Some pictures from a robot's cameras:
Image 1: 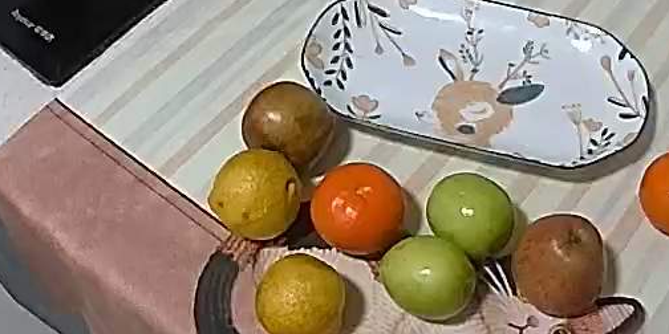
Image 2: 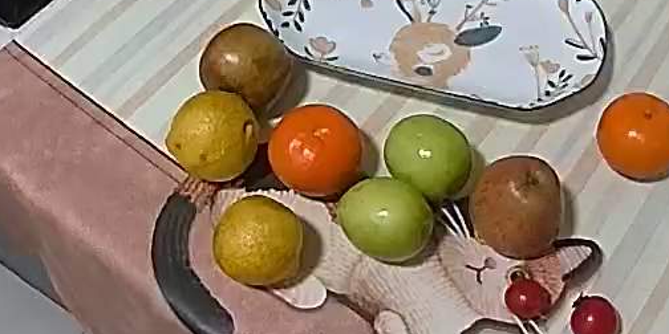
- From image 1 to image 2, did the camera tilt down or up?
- down
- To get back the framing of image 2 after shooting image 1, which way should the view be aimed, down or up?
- down
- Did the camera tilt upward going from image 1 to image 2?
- no
